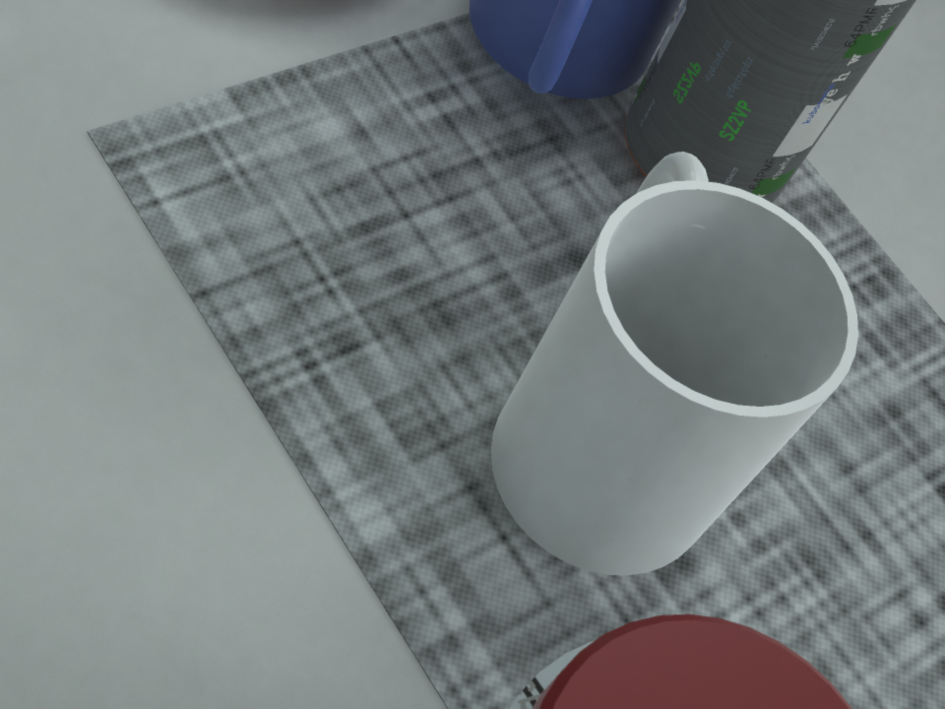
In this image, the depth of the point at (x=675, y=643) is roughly 10.7 inches.
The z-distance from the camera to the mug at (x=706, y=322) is 17.6 inches.
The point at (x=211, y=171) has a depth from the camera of 19.2 inches.
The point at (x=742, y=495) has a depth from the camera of 18.7 inches.
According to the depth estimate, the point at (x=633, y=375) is 14.5 inches from the camera.
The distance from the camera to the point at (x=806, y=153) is 20.4 inches.
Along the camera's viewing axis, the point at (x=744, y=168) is 20.1 inches out.
